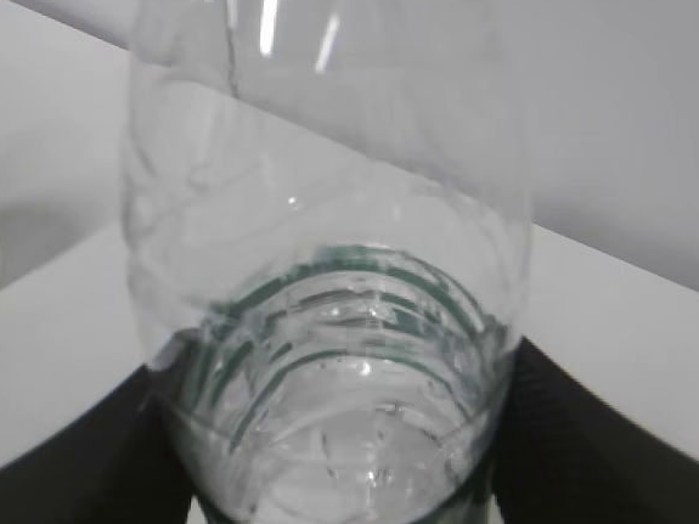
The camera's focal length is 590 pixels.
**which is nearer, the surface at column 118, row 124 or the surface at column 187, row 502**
the surface at column 187, row 502

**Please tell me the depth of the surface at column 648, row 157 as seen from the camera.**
337 mm

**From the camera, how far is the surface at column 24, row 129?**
454 mm

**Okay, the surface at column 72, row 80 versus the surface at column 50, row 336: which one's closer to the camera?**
the surface at column 50, row 336

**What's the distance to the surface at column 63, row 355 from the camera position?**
311 mm

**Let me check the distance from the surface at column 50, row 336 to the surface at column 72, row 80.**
279 mm

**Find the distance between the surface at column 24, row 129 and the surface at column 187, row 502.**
433 mm

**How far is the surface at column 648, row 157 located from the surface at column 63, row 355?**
334 mm

